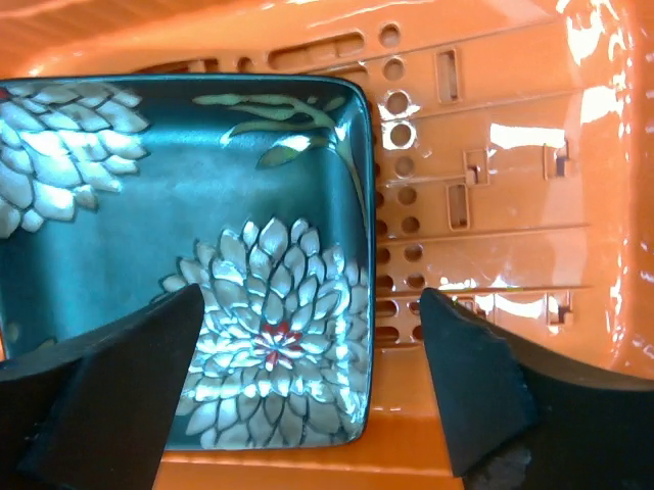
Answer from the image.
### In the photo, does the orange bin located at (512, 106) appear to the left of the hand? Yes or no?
no

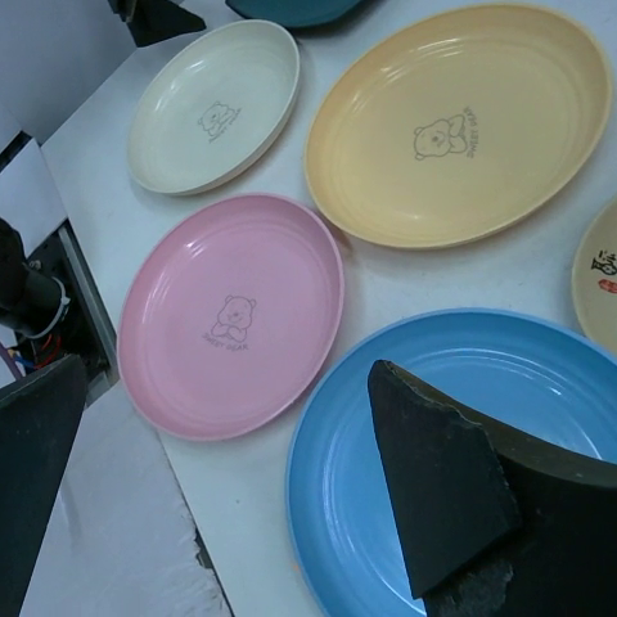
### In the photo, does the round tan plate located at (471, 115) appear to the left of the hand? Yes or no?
no

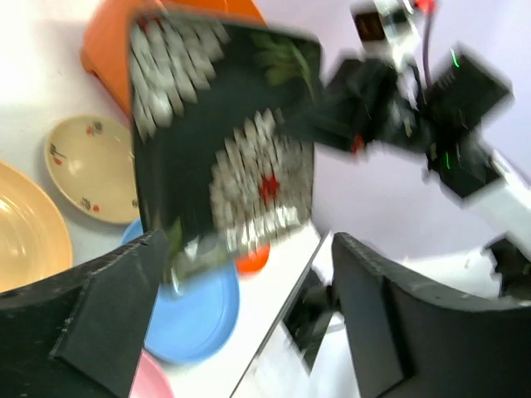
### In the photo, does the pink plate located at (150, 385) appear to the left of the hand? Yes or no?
yes

